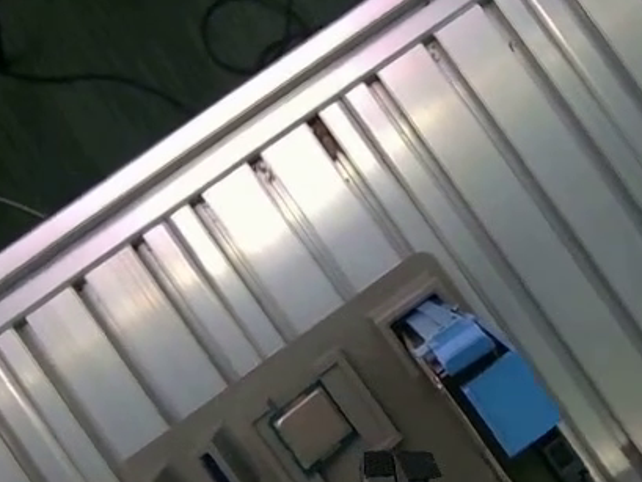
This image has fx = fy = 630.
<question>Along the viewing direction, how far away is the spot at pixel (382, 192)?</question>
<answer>350 mm</answer>
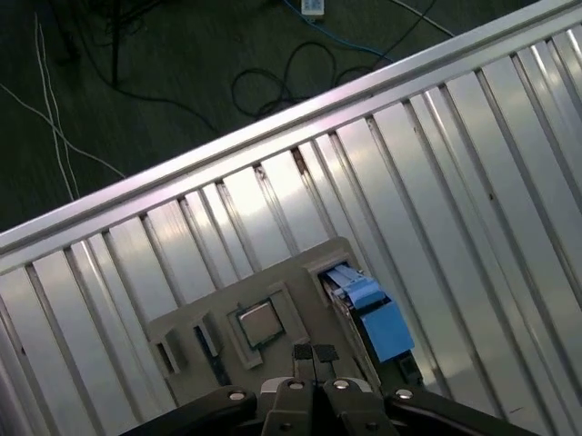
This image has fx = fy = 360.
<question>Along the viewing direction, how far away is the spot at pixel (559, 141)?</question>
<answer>356 mm</answer>
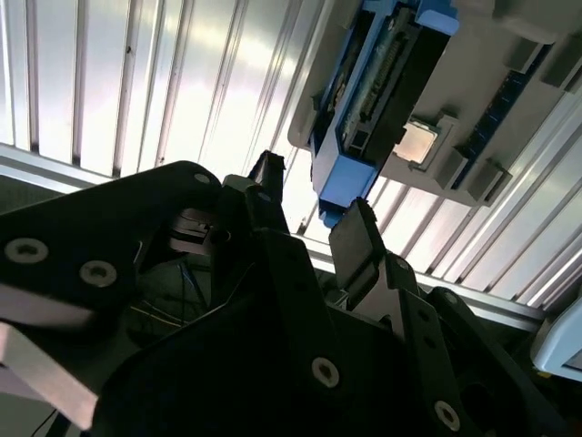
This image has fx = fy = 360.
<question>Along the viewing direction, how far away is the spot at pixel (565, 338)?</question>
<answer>415 mm</answer>
